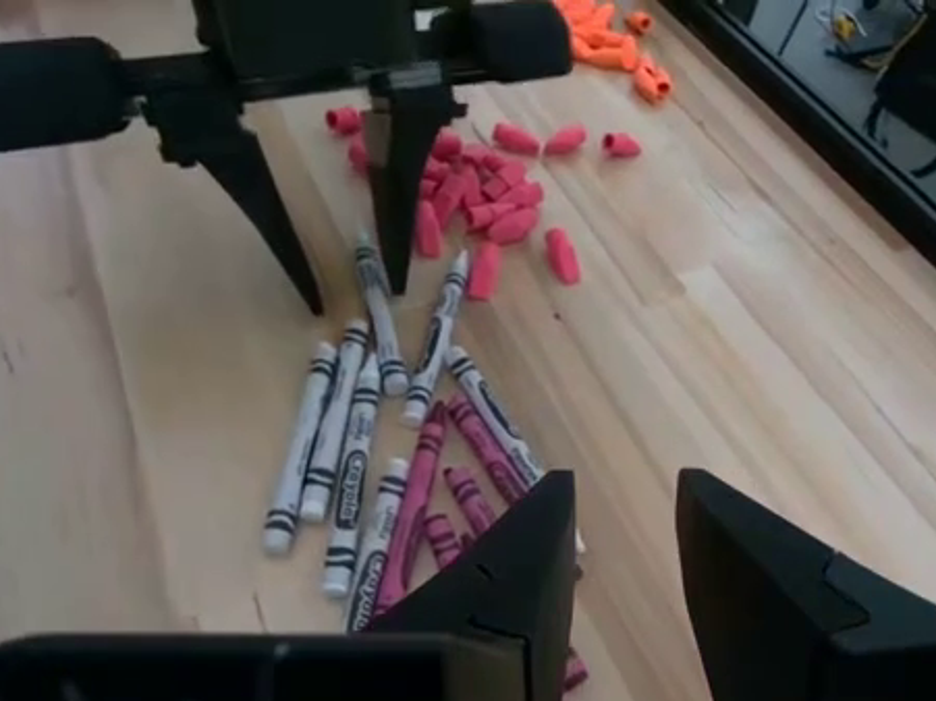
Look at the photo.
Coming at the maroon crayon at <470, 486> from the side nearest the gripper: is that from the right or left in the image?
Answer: Right
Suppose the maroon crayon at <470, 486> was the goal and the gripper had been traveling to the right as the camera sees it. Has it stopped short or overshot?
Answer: Overshot
